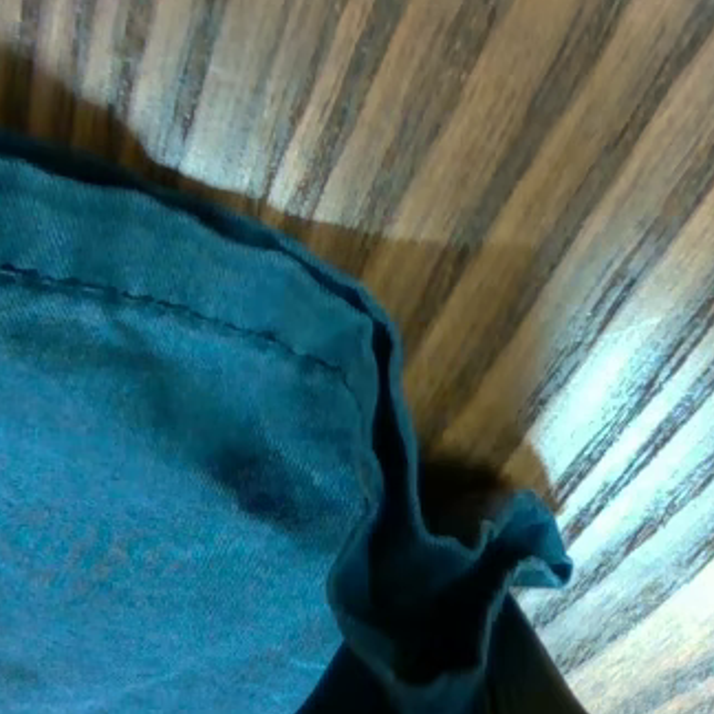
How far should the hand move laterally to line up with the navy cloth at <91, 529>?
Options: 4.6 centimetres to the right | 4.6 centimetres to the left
4.6 centimetres to the left
